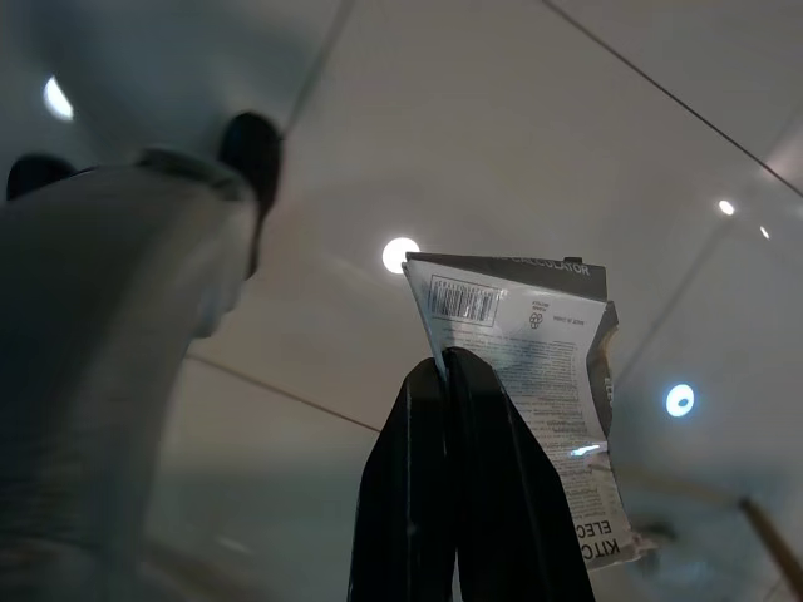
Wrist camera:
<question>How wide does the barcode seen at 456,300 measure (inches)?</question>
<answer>0.4in.</answer>
